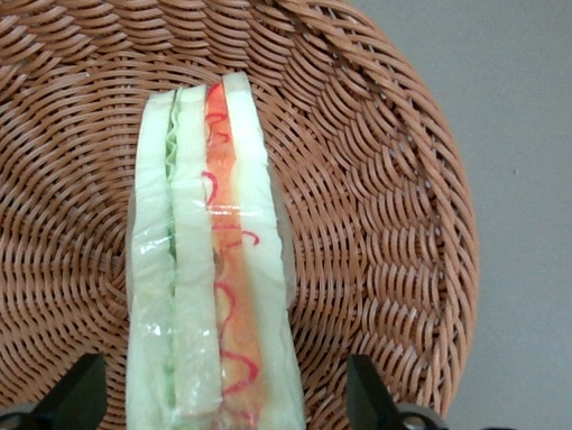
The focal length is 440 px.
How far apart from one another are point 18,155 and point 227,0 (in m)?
0.124

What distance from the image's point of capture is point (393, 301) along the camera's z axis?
217 millimetres

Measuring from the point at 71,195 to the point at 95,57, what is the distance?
68mm

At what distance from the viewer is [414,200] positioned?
19.8 cm

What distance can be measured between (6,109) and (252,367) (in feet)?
0.582

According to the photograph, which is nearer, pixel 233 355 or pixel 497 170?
pixel 233 355

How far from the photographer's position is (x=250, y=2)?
0.582 feet

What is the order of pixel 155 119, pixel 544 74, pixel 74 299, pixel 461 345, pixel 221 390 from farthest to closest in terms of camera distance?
1. pixel 544 74
2. pixel 74 299
3. pixel 461 345
4. pixel 155 119
5. pixel 221 390

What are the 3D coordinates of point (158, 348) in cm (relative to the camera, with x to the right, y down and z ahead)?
(-3.6, 3.8, 12.0)

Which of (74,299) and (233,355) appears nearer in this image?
(233,355)

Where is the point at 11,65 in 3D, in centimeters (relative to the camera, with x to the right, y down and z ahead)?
(-12.5, -6.8, 19.2)

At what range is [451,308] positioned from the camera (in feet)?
0.629

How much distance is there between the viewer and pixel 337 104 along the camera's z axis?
200 millimetres

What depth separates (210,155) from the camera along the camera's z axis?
0.522 ft

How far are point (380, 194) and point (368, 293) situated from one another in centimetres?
5.4

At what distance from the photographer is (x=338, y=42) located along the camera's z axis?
173 mm

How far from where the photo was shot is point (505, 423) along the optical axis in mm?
266

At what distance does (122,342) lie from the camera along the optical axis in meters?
0.223

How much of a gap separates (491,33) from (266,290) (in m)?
0.198

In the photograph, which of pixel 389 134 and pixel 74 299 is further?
pixel 74 299

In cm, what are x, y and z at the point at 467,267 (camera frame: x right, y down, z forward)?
(7.7, 2.3, 18.9)

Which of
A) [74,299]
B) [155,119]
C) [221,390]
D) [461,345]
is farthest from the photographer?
[74,299]

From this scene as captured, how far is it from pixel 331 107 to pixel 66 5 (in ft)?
0.400
